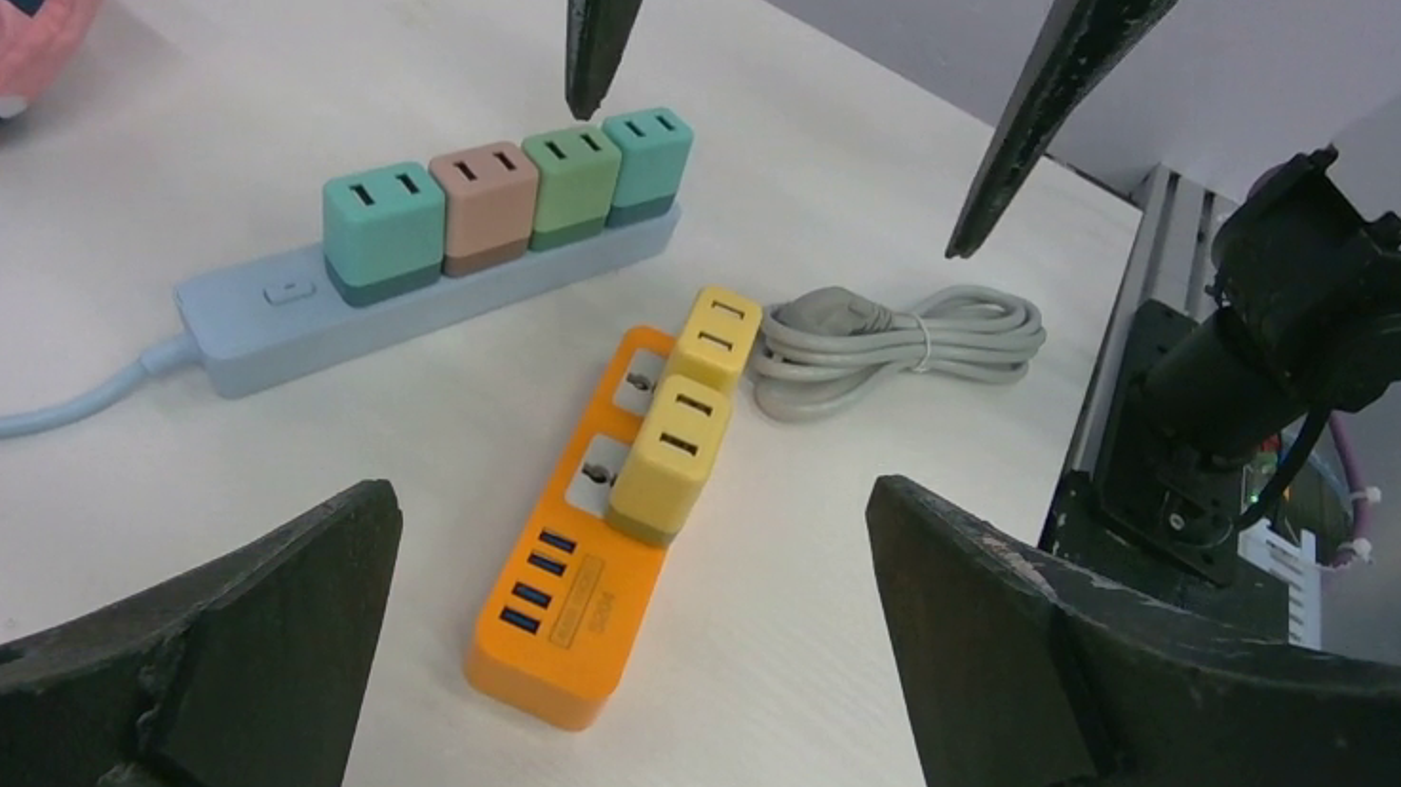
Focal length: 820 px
quick one: in the image, would the plug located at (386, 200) go down or up to get to the socket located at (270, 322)?
down

Is the plug too wide for fingers limited to a 10 cm opening? (yes/no)
No

